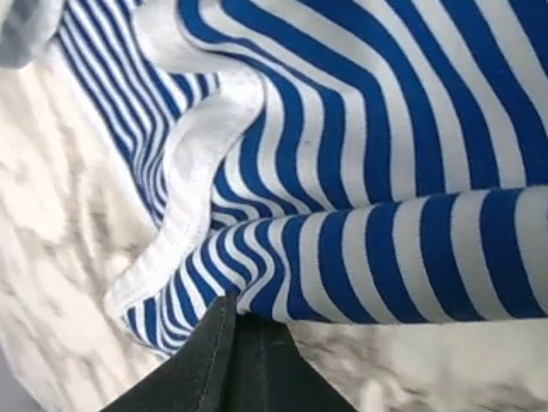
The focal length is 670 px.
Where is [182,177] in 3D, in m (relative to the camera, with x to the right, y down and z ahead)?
(-0.023, -0.007, 0.170)

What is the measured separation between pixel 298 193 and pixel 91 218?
177mm

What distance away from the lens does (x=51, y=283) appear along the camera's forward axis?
387 mm

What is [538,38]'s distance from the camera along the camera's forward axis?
11.3 cm

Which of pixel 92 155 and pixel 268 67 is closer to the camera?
pixel 268 67

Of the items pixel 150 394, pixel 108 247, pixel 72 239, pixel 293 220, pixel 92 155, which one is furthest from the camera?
pixel 72 239

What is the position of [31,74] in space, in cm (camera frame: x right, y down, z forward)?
(-9.9, -5.4, 27.5)

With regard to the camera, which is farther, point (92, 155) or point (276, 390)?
point (92, 155)

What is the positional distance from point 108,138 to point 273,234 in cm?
12.1

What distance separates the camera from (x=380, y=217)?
126mm

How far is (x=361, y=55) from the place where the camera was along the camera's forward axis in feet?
0.45

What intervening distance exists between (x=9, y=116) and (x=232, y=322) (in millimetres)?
234

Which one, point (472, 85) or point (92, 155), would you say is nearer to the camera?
point (472, 85)

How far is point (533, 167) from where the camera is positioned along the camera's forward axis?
0.12m

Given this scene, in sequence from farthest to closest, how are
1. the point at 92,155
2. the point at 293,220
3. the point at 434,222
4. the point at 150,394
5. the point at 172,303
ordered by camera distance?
the point at 92,155, the point at 172,303, the point at 293,220, the point at 434,222, the point at 150,394

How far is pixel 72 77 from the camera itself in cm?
23.9

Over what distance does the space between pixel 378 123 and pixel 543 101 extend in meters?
0.03

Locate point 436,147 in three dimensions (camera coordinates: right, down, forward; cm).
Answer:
(3.2, -1.1, 13.0)

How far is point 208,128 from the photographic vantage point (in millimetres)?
164

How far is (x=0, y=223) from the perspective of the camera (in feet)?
1.33

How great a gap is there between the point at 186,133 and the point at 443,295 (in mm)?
80

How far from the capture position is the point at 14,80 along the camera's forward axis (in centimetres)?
29.0
